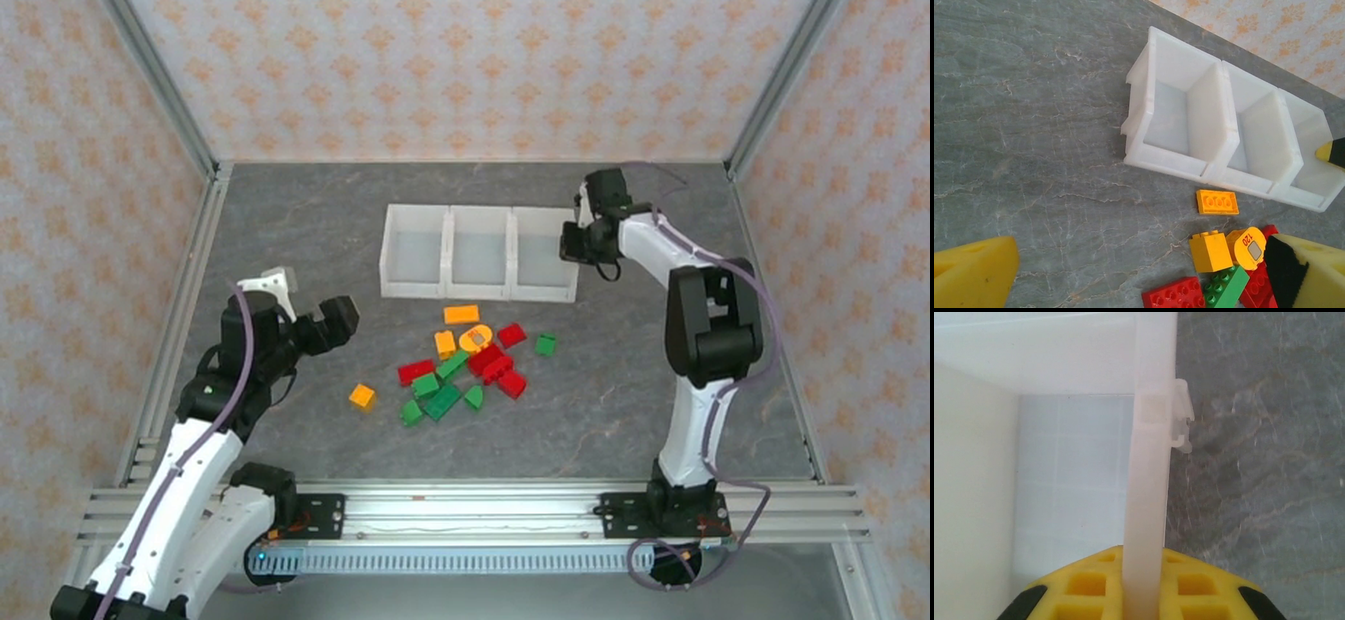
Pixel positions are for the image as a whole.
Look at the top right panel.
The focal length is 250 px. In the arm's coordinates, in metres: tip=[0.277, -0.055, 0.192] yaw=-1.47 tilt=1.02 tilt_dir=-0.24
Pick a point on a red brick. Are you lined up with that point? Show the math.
Red brick: at (1173, 295)
Spot straight below the gripper: (1050, 270)
Error right in the picture ≈ 0.123 m
Error up in the picture ≈ -0.023 m
Picture right, in the arm's axes = (cos(yaw), sin(yaw)) = (cos(-1.47), sin(-1.47)) = (0.101, -0.995)
Picture up, in the arm's axes = (-sin(yaw), cos(yaw)) = (0.995, 0.101)
Move = error right * picture right + error up * picture up = 0.123 * (0.101, -0.995) + (-0.023) * (0.995, 0.101) = (-0.010, -0.125) m
Target = tip + move = (0.277, -0.055) + (-0.010, -0.125) = (0.267, -0.180) m
Length of the move = sqrt((-0.010)^2 + (-0.125)^2) = 0.125 m
Lined up (within 0.02 m)? 0.125 >= 0.02, so no
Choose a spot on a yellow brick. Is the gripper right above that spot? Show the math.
Yellow brick: at (1210, 252)
Spot straight below the gripper: (1050, 270)
Error right in the picture ≈ 0.170 m
Error up in the picture ≈ 0.021 m
Picture right, in the arm's axes = (cos(yaw), sin(yaw)) = (cos(-1.47), sin(-1.47)) = (0.101, -0.995)
Picture up, in the arm's axes = (-sin(yaw), cos(yaw)) = (0.995, 0.101)
Move = error right * picture right + error up * picture up = 0.170 * (0.101, -0.995) + 0.021 * (0.995, 0.101) = (0.038, -0.167) m
Target = tip + move = (0.277, -0.055) + (0.038, -0.167) = (0.315, -0.222) m
Length of the move = sqrt(0.038^2 + (-0.167)^2) = 0.171 m
Lined up (within 0.02 m)? 0.171 >= 0.02, so no
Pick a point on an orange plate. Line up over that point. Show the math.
Orange plate: at (1217, 201)
Spot straight below the gripper: (1050, 270)
Error right in the picture ≈ 0.211 m
Error up in the picture ≈ 0.091 m
Picture right, in the arm's axes = (cos(yaw), sin(yaw)) = (cos(-1.47), sin(-1.47)) = (0.101, -0.995)
Picture up, in the arm's axes = (-sin(yaw), cos(yaw)) = (0.995, 0.101)
Move = error right * picture right + error up * picture up = 0.211 * (0.101, -0.995) + 0.091 * (0.995, 0.101) = (0.112, -0.201) m
Target = tip + move = (0.277, -0.055) + (0.112, -0.201) = (0.389, -0.256) m
Length of the move = sqrt(0.112^2 + (-0.201)^2) = 0.230 m
Lined up before moving (within 0.02 m)? 0.230 >= 0.02, so no
